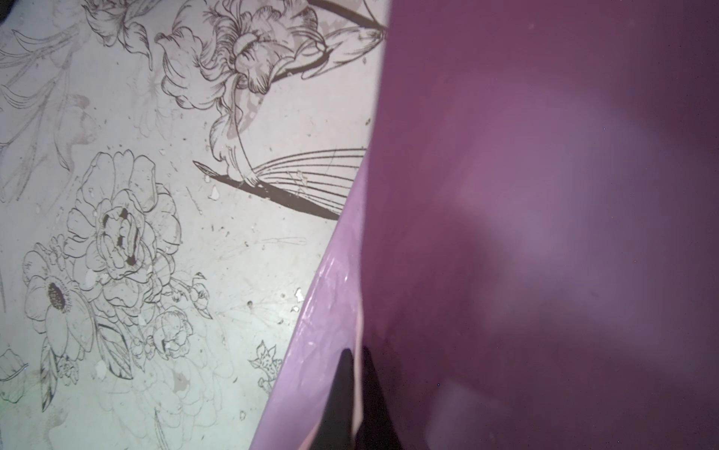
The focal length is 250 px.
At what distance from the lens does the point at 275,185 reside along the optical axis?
0.128 m

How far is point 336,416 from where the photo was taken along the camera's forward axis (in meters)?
0.064

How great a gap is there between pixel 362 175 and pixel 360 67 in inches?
1.82

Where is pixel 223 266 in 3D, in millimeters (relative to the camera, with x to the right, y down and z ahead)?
(-71, 24, 138)

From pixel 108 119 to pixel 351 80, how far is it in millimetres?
173

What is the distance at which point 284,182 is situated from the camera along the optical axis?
12.7 centimetres

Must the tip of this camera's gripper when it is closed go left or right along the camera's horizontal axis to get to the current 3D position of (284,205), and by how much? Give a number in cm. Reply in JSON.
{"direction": "left", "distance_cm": 3.4}

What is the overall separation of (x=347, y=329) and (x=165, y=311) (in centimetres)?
11.6

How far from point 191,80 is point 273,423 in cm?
18.0

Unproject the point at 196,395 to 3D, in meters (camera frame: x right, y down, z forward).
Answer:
(-0.089, 0.093, 0.143)

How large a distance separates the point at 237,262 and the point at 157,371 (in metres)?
0.088

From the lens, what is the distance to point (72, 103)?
183mm

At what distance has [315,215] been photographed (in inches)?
4.76

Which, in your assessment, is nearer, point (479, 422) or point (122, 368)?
point (479, 422)

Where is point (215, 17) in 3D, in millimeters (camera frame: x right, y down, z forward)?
(-77, -106, 142)

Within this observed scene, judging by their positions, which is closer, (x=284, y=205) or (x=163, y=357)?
(x=284, y=205)

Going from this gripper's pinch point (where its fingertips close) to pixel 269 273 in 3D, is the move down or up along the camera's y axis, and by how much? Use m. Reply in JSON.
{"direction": "up", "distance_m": 0.024}

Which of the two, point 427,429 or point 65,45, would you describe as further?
point 65,45

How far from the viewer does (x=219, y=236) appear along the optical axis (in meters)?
0.139

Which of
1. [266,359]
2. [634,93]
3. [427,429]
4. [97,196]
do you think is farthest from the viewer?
[97,196]

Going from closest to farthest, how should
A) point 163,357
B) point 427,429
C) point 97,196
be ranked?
point 427,429
point 163,357
point 97,196

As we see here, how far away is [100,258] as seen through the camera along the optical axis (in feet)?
0.561

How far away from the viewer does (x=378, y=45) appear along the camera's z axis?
113 millimetres

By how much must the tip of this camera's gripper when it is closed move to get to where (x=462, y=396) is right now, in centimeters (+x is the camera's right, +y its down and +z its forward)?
(4.4, 1.5, 0.5)

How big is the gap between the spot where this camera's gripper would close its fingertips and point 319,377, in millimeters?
34

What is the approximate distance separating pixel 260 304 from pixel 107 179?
140 mm

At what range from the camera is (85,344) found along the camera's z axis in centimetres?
17.5
